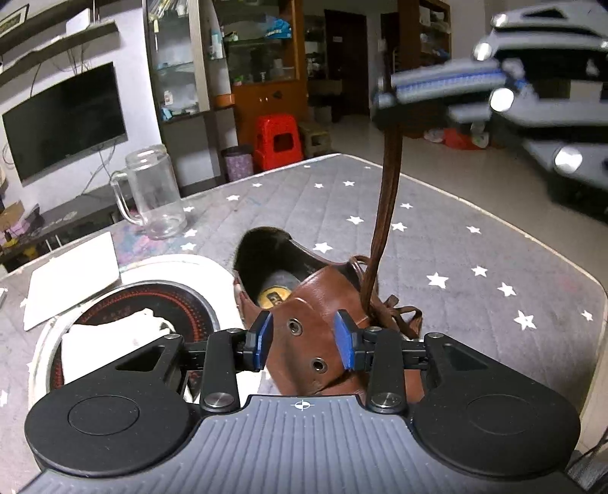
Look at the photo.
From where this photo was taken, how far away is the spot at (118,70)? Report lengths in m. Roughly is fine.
1.5 meters.
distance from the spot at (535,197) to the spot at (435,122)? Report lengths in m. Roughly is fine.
Looks like 2.9 meters.
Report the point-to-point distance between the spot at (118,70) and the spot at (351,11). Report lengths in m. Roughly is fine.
Just about 4.2 meters.
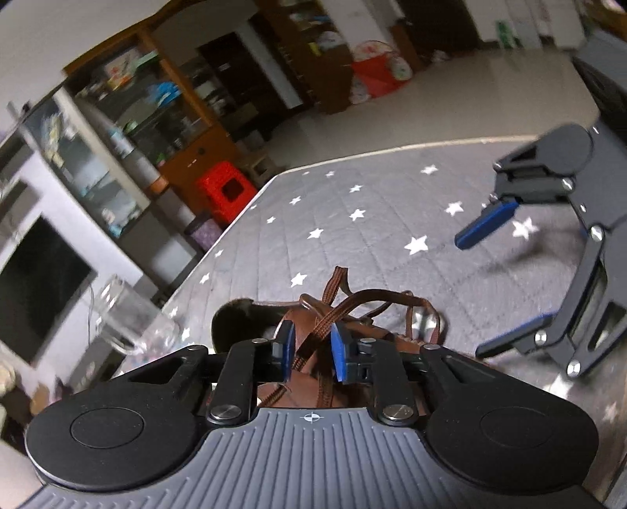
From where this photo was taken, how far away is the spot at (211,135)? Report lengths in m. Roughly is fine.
2.3 meters.
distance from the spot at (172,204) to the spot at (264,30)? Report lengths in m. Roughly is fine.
Looks like 3.5 meters.
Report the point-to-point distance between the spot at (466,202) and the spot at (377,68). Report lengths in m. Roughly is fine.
Just about 3.5 meters.
